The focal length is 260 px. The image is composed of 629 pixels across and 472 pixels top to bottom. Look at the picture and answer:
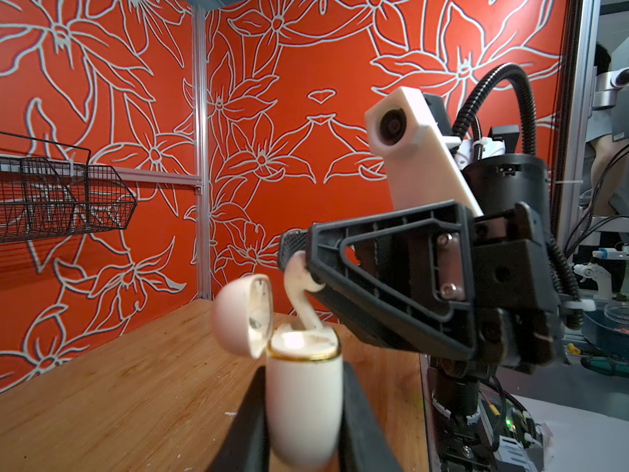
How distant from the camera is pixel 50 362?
0.551 meters

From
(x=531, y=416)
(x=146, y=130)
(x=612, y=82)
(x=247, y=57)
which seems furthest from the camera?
(x=247, y=57)

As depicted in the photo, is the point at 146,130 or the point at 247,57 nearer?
the point at 146,130

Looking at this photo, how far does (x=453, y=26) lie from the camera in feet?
2.185

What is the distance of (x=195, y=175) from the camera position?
2.960 feet

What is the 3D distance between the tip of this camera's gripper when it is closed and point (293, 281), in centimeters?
3.2

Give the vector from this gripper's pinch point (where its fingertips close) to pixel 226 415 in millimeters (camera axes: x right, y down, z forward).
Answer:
(-138, 225, 337)

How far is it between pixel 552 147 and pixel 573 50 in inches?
7.45

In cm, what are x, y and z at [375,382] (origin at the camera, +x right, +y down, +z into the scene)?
(11.6, 26.3, 52.6)

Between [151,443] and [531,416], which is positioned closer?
[151,443]

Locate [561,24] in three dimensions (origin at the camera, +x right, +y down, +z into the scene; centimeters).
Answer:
(55.6, -44.8, 61.0)

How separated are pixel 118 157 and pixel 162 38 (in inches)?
14.67

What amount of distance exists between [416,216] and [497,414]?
49.3cm

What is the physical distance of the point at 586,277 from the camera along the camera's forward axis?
100.9cm

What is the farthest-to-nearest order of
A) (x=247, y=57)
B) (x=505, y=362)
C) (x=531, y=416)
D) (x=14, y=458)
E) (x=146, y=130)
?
(x=247, y=57), (x=146, y=130), (x=531, y=416), (x=14, y=458), (x=505, y=362)

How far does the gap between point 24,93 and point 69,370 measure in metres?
0.517

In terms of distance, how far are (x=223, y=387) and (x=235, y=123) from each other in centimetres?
74.0

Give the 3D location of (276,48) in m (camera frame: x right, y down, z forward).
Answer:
(-0.118, -0.548, 0.801)

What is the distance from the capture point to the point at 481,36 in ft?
2.142

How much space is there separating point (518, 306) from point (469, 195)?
0.202 ft

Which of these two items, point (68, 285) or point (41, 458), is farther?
point (68, 285)

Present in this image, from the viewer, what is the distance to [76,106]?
55.3cm

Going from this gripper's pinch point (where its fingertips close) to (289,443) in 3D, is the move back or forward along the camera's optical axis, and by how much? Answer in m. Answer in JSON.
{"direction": "back", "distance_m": 0.028}

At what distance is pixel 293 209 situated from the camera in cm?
85.4

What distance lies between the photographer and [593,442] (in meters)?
0.419

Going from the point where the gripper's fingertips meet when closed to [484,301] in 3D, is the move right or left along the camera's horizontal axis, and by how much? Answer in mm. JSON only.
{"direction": "right", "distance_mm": 80}

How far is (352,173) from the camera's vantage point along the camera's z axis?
783 mm
